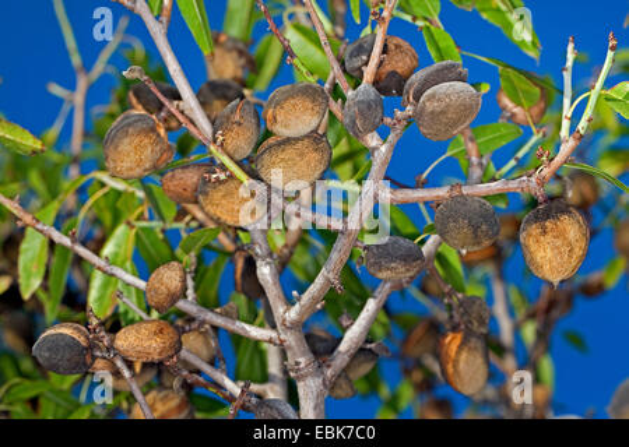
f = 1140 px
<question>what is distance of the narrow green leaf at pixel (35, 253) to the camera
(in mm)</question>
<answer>~567 mm</answer>
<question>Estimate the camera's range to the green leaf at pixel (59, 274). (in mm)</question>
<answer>~575 mm</answer>
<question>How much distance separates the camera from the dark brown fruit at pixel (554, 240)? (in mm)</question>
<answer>~429 mm</answer>
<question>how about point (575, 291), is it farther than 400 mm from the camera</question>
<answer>yes</answer>
